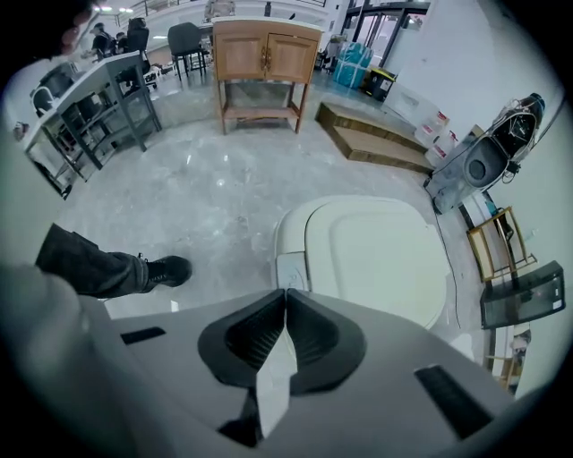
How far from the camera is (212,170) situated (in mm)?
689

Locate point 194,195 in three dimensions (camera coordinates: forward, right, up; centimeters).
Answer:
(60.2, -47.1, 16.6)

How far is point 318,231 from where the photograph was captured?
13.3 cm

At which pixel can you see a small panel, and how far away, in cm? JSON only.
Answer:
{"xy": [291, 267], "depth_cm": 12.1}

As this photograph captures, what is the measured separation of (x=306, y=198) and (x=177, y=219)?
64.1 centimetres

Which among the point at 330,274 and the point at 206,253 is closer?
the point at 330,274

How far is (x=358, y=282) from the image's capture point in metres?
0.120

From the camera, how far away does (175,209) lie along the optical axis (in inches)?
21.79

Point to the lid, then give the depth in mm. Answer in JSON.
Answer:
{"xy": [380, 254], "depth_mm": 130}

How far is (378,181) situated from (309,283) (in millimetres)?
1081

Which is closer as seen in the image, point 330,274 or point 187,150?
point 330,274

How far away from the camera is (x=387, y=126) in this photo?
107.0 cm

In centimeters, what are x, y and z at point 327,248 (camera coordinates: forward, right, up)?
(12.8, 3.8, -1.9)

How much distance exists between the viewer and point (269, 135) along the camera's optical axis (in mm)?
918

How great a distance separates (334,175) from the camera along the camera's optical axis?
804mm

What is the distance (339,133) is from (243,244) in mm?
1084

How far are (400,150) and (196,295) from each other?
196.8cm

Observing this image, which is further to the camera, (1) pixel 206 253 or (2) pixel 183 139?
(2) pixel 183 139

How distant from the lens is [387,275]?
124mm
